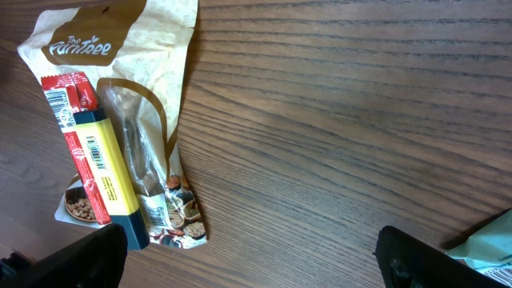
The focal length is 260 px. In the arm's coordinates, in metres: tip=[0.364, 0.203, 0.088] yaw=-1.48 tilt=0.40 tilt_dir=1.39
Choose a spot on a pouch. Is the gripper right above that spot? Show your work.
Pouch: at (152, 65)
Where the gripper would land: (307, 152)
Offset right in the picture ≈ -0.102 m
Offset up in the picture ≈ 0.057 m
Picture right, in the arm's axes = (cos(yaw), sin(yaw)) = (cos(-1.48), sin(-1.48)) = (0.091, -0.996)
Picture up, in the arm's axes = (-sin(yaw), cos(yaw)) = (0.996, 0.091)
Move = offset right × picture right + offset up × picture up = -0.102 × (0.091, -0.996) + 0.057 × (0.996, 0.091) = (0.047, 0.107) m
Goal = tip + move = (0.364, 0.203) + (0.047, 0.107) = (0.411, 0.310) m
Distance to move = √(0.047² + 0.107²) = 0.117 m
Lined up (within 0.02 m)? 0.117 ≥ 0.02, so no
